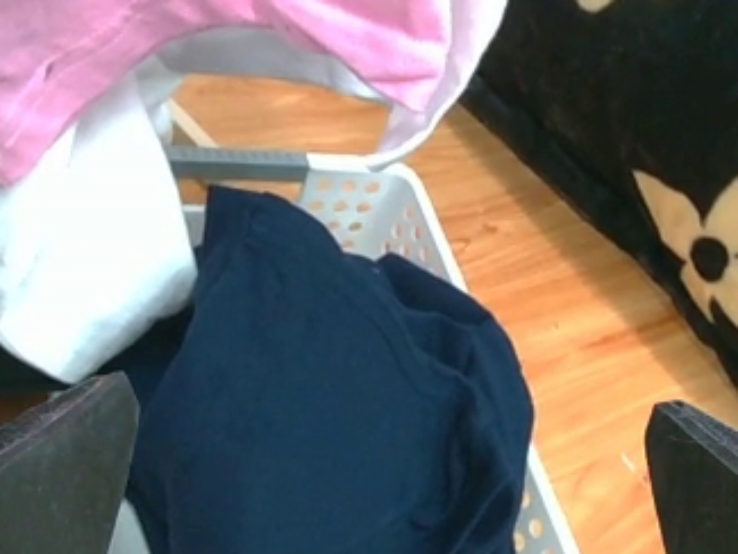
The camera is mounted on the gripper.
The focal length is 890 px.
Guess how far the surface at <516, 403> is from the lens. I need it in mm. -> 397 millimetres.
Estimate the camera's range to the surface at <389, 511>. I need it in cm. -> 34.7 centimetres.
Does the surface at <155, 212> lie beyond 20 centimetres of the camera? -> Yes.
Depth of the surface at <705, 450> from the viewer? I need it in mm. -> 121 millimetres.
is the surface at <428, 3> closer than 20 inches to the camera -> Yes.
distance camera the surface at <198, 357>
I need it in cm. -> 31.9 centimetres.
